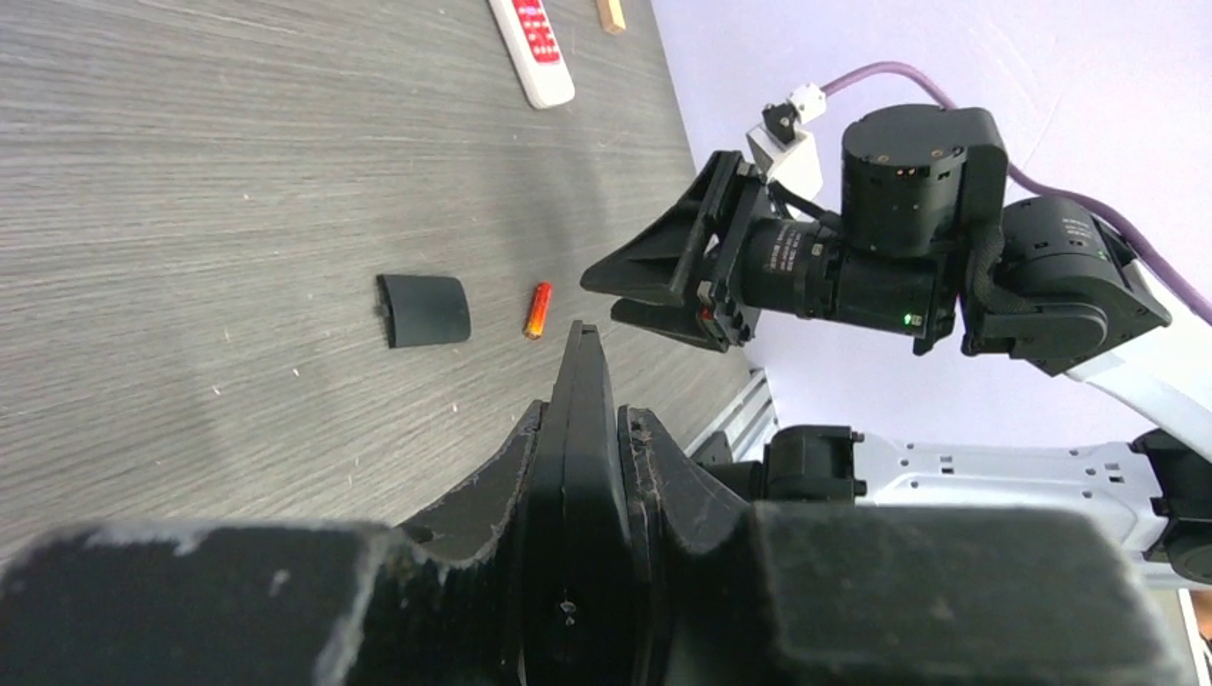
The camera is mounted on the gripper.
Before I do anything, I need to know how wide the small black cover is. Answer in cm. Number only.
4
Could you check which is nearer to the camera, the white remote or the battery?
battery
